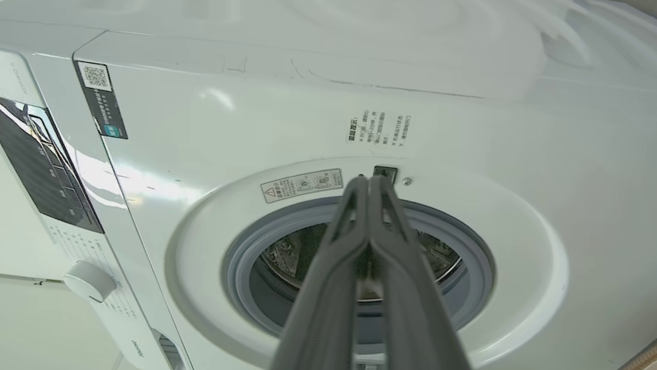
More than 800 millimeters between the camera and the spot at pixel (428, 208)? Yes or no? No.
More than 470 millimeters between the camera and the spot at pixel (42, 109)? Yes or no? No.
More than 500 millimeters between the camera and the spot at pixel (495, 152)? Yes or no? No.
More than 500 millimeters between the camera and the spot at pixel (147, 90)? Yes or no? No.
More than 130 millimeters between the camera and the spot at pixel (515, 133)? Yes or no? Yes.
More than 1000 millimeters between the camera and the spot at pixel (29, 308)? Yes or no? Yes.
